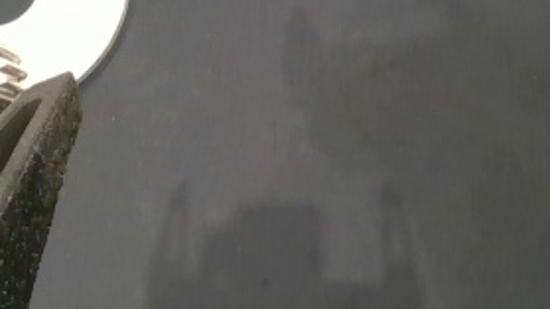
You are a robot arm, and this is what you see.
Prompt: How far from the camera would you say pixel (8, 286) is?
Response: 0.091 m

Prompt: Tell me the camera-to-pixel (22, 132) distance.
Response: 0.105 m

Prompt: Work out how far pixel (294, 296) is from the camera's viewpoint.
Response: 0.316 m

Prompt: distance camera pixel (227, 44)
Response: 0.323 m

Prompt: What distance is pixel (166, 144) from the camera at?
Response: 0.321 m

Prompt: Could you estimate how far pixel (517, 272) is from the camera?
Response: 0.315 m

